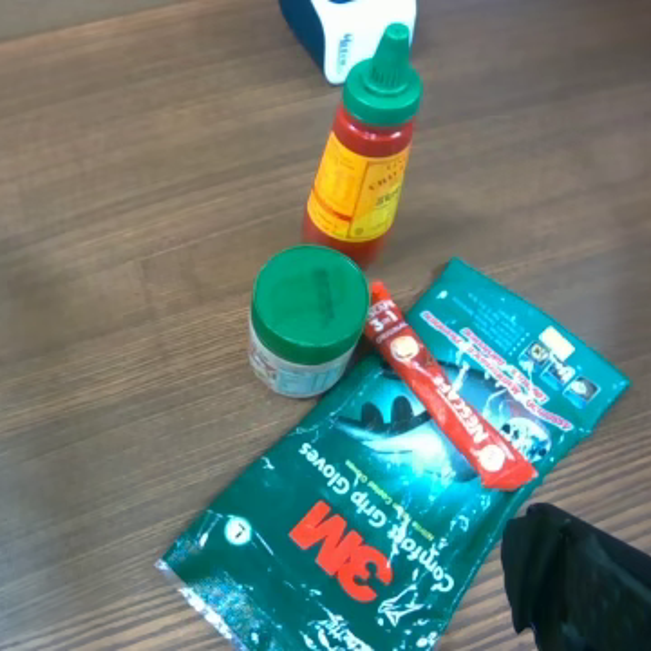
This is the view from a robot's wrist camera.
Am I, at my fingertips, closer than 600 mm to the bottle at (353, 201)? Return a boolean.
True

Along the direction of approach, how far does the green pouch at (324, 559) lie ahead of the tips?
Approx. 16.5 cm

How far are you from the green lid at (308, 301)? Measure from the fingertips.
Approx. 23.8 cm

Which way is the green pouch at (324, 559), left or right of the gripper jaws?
Right

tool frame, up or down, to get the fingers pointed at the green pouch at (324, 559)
Down

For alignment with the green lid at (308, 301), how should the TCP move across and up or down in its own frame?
Right 3.8 cm and down 5.8 cm

